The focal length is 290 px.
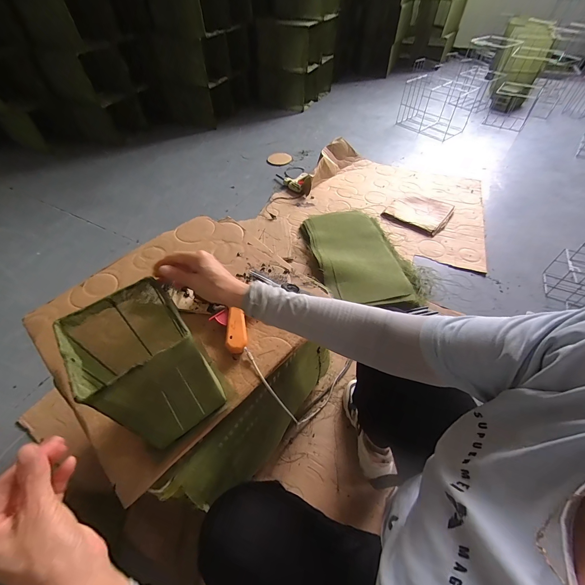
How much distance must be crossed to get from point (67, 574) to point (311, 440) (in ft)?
2.241

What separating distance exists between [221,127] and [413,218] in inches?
64.88

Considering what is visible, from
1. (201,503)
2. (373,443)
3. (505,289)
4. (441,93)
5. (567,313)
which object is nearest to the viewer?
(567,313)

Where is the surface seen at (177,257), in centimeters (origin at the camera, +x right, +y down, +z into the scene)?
(-17.0, -5.2, 42.3)

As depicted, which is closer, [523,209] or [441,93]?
[523,209]

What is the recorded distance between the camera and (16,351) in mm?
1016

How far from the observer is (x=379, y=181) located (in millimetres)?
1679

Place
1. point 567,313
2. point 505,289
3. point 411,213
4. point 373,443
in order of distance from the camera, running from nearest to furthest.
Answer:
point 567,313
point 373,443
point 505,289
point 411,213

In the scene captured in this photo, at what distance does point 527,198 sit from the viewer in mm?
1566

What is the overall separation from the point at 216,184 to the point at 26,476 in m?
1.641

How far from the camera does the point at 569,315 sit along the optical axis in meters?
0.248

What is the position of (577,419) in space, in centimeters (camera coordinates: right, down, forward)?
(20.5, 9.2, 20.6)

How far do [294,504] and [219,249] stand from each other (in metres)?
0.644

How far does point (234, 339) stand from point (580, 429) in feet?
1.731

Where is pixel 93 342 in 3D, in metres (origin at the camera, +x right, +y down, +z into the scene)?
(-0.429, 0.107, 0.617)

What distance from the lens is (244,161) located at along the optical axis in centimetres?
182.9

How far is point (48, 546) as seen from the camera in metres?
0.217

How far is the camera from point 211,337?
0.670 metres

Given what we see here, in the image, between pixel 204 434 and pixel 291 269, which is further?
pixel 291 269

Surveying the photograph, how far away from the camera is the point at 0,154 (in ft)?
6.340

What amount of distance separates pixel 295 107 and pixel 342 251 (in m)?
1.811

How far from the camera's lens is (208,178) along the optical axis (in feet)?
5.564
